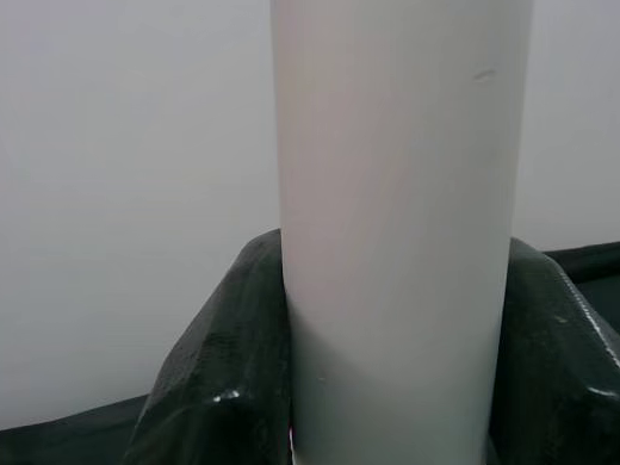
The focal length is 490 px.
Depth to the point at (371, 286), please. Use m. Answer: about 0.062 meters
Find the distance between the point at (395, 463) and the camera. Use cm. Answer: about 7.0 centimeters
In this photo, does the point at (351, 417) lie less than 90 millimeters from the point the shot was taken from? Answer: yes
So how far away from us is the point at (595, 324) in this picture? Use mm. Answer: about 60 millimeters
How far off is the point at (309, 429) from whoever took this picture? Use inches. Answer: about 3.0 inches
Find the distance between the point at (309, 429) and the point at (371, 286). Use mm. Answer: about 29 millimeters
